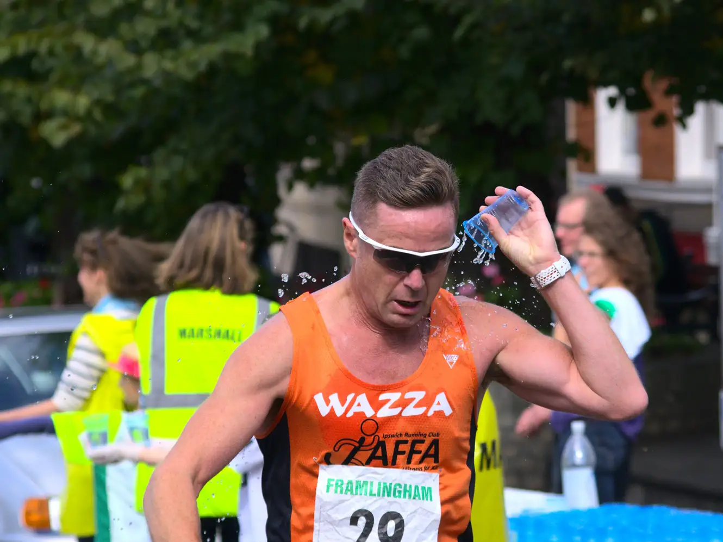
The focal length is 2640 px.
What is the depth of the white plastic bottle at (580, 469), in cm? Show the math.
Edge pixels: (576, 420), (581, 509)
Actual size ~ 37.7 cm
Size in pixels = sqrt((581 - 576)**2 + (509 - 420)**2) = 89 px
Distance = focal length * actual size / size in pixels = 2640 * 37.7 / 89 = 1118.3 cm
